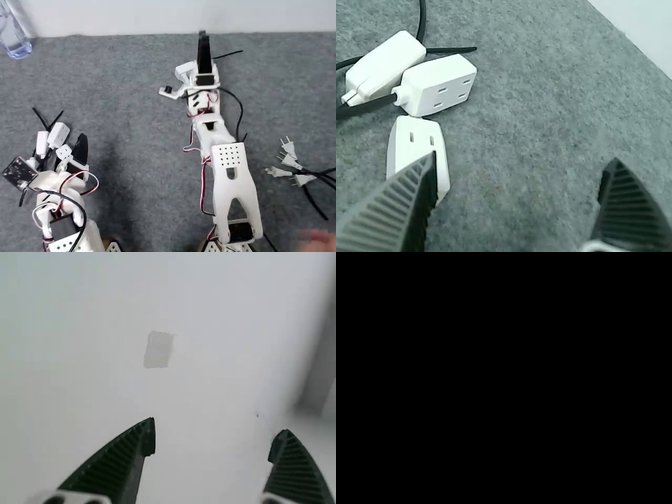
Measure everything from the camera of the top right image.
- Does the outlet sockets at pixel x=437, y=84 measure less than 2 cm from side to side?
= nope
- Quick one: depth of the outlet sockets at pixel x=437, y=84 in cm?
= 18.4
